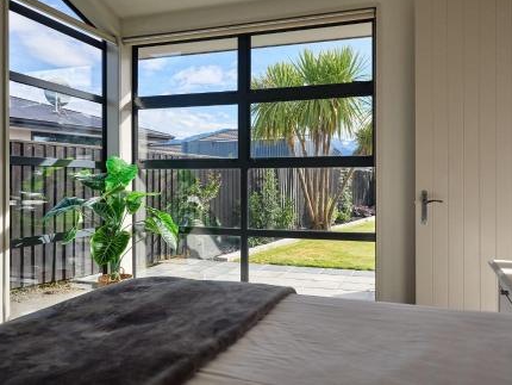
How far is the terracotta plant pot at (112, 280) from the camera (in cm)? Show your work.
Edge pixels: (96, 283), (131, 274)
Real size ~ 26.9 cm
Size in the image = sqrt((131 - 96)**2 + (283 - 274)**2) = 36 px
Focal length ~ 450 px
Distance = focal length * real size / size in the image = 450 * 26.9 / 36 = 336.2 cm
